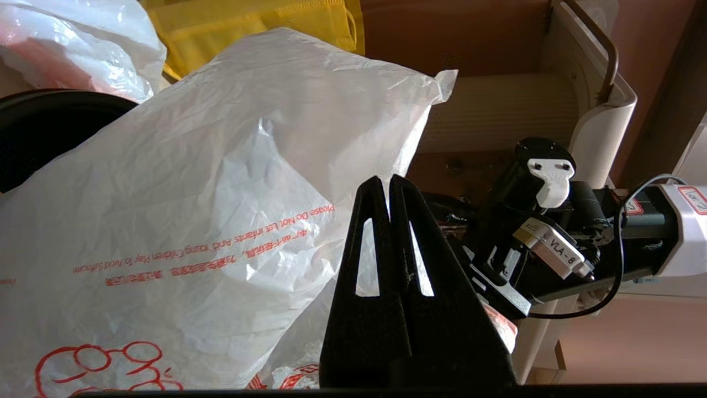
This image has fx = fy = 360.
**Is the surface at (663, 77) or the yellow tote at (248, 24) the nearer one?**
the yellow tote at (248, 24)

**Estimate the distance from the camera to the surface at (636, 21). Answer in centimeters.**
about 80.9 cm

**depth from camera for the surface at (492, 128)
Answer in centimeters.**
about 69.5 cm

